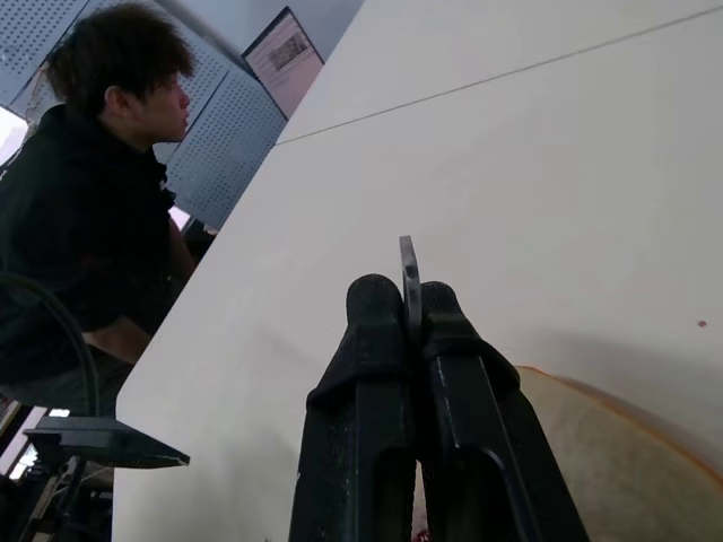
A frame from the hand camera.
1. In this image, which is closer: the surface at [329, 62] or the surface at [182, 299]?
The surface at [182, 299] is in front.
2. If you stretched a string from the surface at [182, 299] straight to the surface at [79, 156], how long would it be?
Somewhere around 0.410 metres.
3. Tell me the distance between the camera and the surface at [79, 156].
Maybe 0.818 metres.
4. How much more depth does the surface at [26, 478] have than the surface at [601, 430]?
The surface at [26, 478] sits 0.083 metres further back.
5. how far is it the surface at [26, 478] to the surface at [329, 62]
Close to 0.717 metres.
6. Any idea how far the surface at [601, 430] is from the surface at [127, 68]?
My estimate is 0.953 metres.
